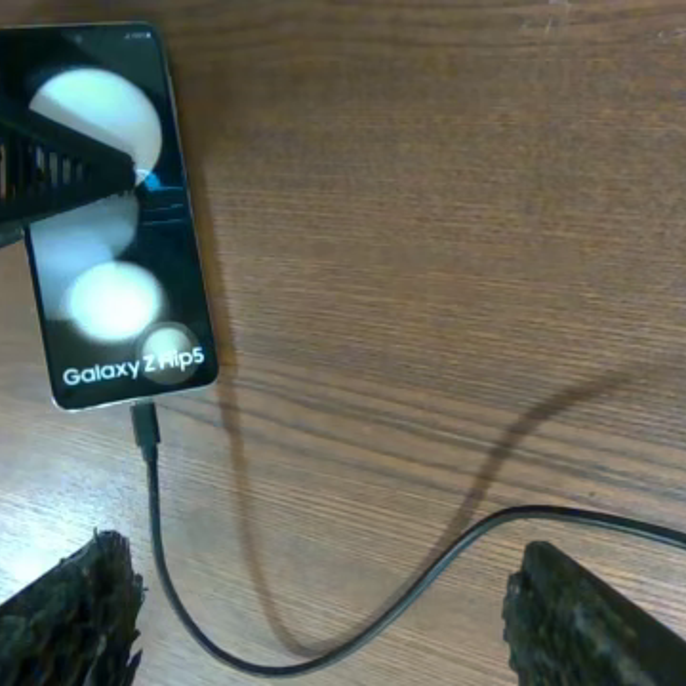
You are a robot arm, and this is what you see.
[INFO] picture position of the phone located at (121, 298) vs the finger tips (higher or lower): Higher.
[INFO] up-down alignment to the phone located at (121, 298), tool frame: 0.027 m down.
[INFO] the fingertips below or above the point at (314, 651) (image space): Above.
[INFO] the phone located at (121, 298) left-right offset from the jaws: 0.095 m to the left.
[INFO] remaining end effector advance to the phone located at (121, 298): 0.188 m.
